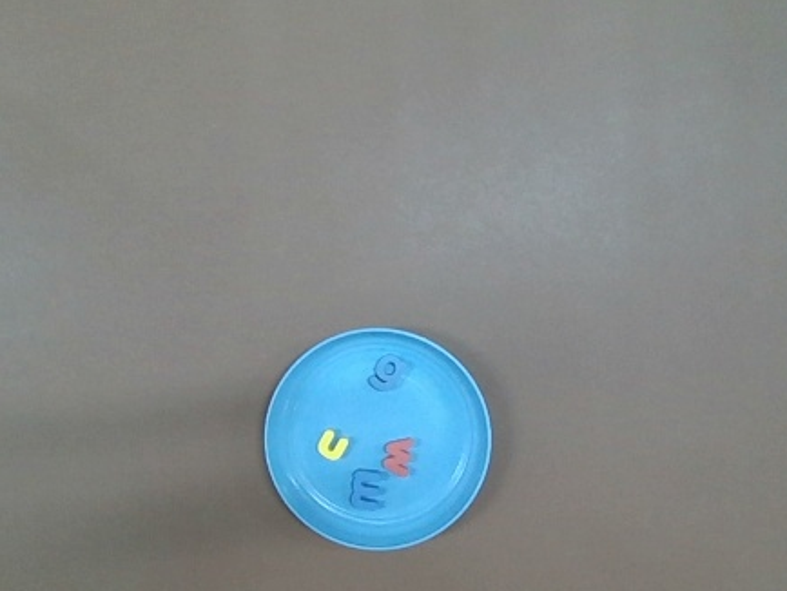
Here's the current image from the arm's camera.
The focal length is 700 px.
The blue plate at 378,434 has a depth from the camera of 63.1 centimeters.
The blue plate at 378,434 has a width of 19.7 centimeters.
